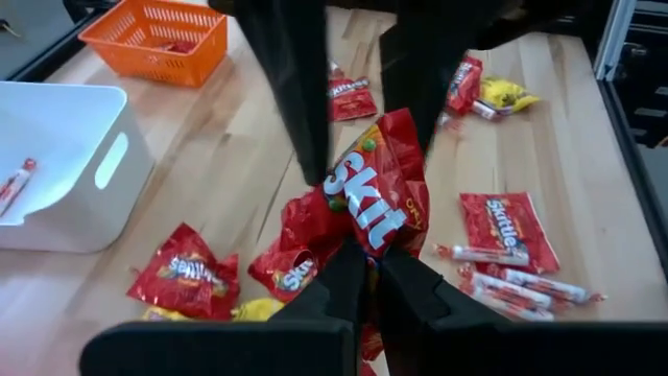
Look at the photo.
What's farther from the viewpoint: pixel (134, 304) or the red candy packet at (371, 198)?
It's pixel (134, 304).
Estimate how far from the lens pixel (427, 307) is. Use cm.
It's 6.3 cm away.
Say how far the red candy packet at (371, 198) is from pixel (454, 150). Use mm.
Just about 313 mm.
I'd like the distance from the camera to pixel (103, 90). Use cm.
Estimated at 31.2 cm.
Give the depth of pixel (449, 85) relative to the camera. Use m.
I'd estimate 0.120 m.
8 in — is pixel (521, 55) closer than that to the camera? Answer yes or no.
no
